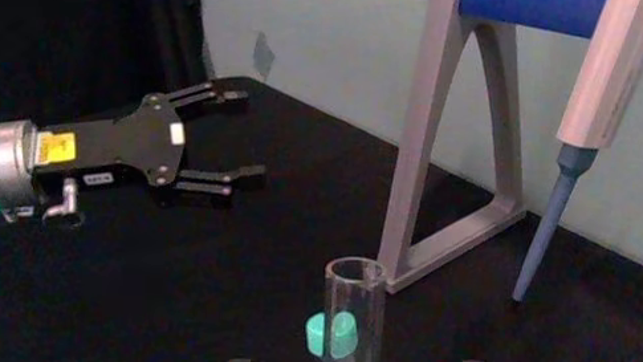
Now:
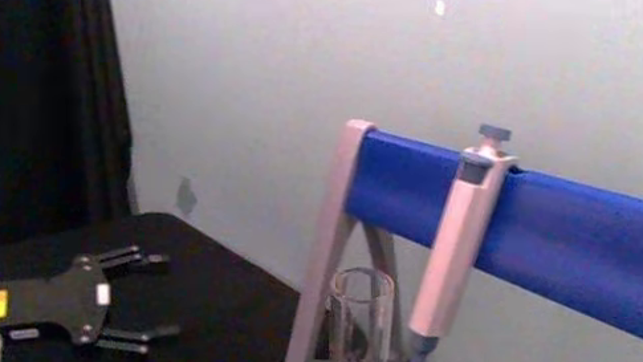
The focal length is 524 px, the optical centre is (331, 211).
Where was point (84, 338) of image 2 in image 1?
[160, 180]
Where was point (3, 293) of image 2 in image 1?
[70, 136]
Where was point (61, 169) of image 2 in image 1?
[133, 36]
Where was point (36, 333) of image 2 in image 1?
[110, 178]
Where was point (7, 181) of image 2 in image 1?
[81, 52]
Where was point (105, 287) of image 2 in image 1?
[179, 126]
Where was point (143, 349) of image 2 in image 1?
[227, 190]
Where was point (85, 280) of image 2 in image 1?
[157, 120]
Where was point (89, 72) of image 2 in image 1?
out of view
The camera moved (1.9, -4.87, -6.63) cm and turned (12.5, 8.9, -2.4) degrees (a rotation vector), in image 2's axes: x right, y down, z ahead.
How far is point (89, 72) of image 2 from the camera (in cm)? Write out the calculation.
In image 1: out of view, so can't triangulate
Depth ≈ 91.0 cm
